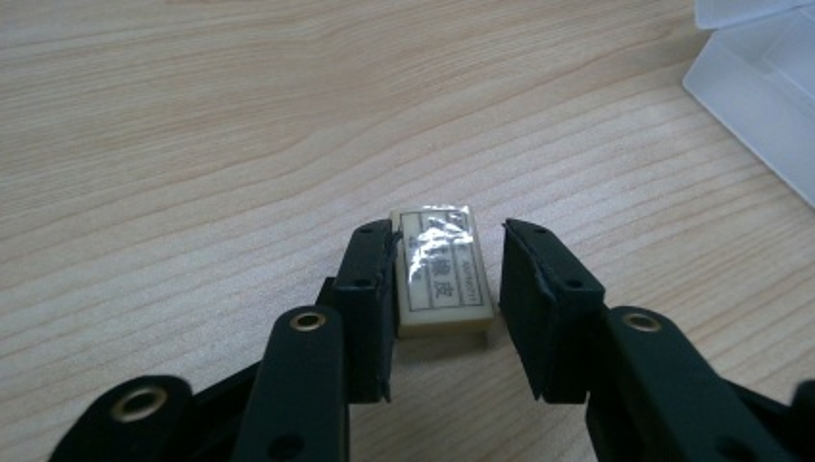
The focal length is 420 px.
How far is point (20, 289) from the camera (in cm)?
11.1
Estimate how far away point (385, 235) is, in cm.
8.7
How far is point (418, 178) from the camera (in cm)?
13.3
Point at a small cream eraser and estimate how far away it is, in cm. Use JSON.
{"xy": [443, 291], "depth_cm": 8.7}
